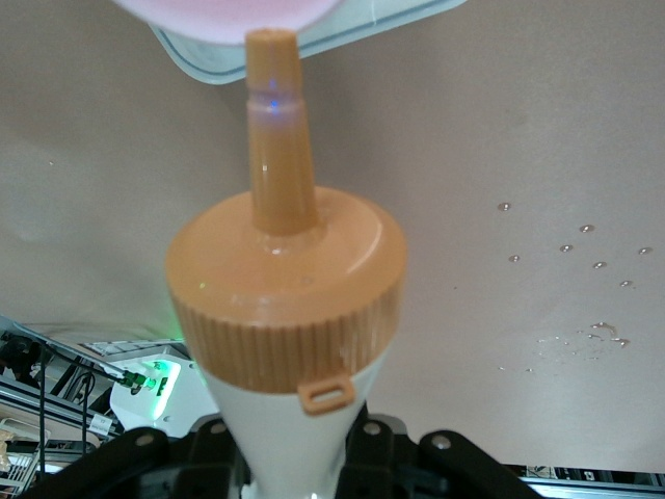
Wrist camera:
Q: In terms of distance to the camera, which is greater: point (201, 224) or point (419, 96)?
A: point (419, 96)
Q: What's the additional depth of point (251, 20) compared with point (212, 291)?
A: approximately 10.3cm
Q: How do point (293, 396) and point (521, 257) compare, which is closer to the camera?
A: point (293, 396)
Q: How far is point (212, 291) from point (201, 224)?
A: approximately 2.4cm
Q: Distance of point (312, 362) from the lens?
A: approximately 7.4cm
